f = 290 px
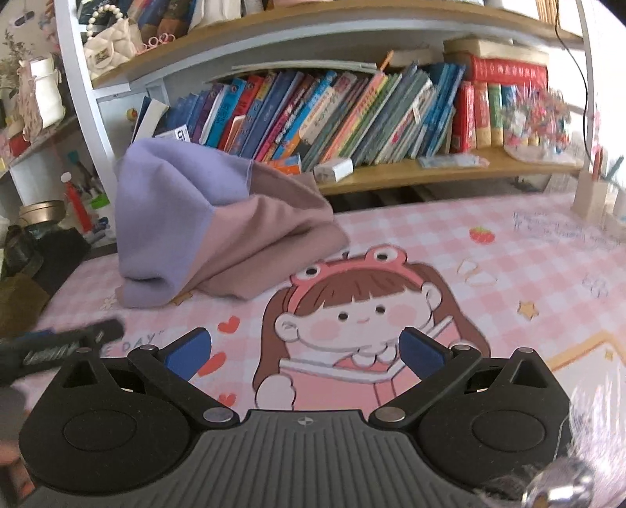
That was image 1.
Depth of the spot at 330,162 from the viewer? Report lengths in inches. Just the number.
18.0
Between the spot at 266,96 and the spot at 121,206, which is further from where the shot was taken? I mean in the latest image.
spot at 266,96
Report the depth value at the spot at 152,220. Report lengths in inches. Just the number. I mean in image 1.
13.1
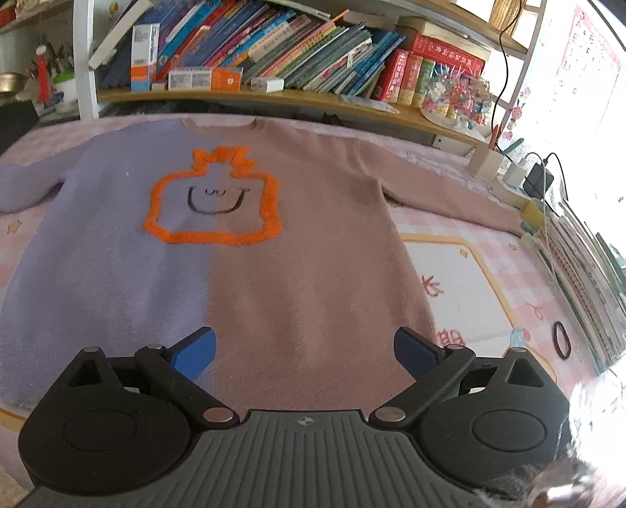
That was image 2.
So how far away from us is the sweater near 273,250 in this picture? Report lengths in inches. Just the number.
9.9
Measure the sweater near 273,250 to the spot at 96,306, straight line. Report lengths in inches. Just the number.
6.1
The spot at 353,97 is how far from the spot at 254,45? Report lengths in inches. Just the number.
9.3
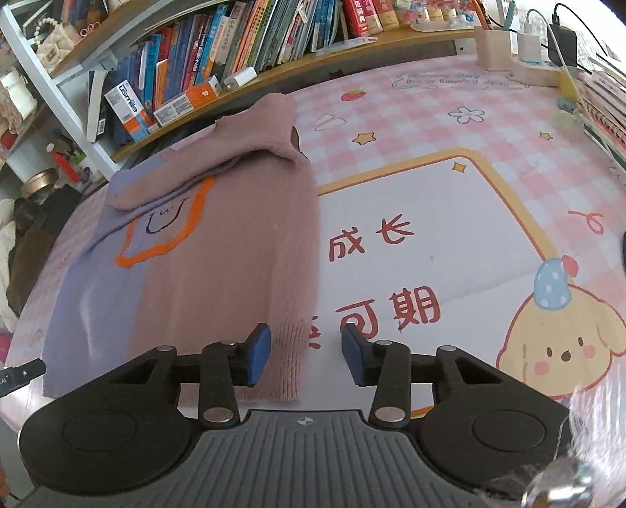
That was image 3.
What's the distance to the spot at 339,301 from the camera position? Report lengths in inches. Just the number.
7.2
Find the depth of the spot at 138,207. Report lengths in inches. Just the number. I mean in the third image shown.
14.3
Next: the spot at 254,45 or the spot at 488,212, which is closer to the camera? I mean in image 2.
spot at 488,212
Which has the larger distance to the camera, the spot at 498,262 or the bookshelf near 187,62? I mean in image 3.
bookshelf near 187,62
